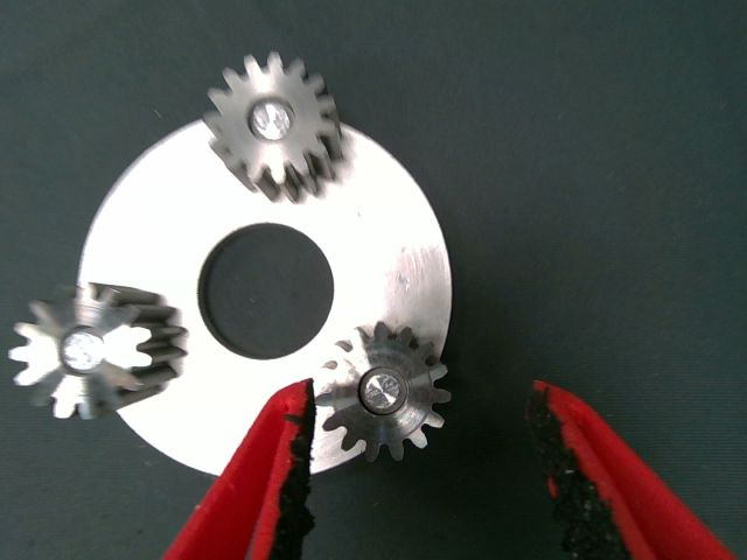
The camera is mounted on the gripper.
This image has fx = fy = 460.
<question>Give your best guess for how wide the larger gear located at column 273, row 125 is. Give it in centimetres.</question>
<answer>4.0 centimeters.</answer>
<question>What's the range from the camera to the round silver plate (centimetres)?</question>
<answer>16.3 centimeters.</answer>
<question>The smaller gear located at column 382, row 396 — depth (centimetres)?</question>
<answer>13.6 centimeters.</answer>
